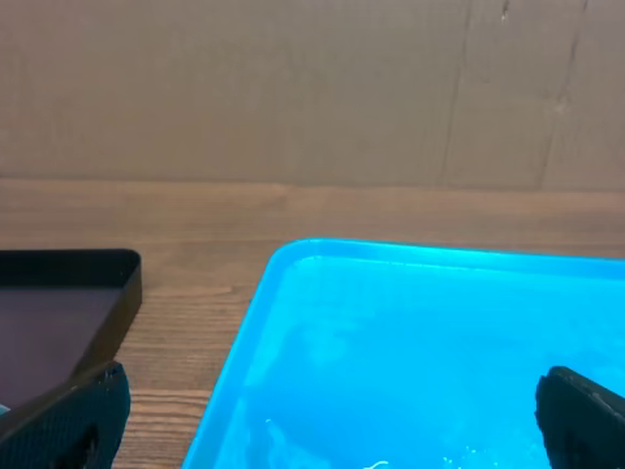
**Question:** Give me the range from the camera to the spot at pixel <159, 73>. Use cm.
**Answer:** Somewhere near 57.4cm.

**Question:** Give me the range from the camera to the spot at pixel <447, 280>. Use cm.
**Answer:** Somewhere near 40.7cm.

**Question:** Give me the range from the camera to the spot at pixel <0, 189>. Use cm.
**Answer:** Somewhere near 61.3cm.

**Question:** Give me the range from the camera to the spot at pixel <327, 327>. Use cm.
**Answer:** Somewhere near 35.2cm.

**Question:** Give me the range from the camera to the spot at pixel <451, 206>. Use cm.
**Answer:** Somewhere near 55.8cm.

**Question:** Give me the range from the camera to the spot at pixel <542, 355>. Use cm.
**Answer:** Somewhere near 32.0cm.

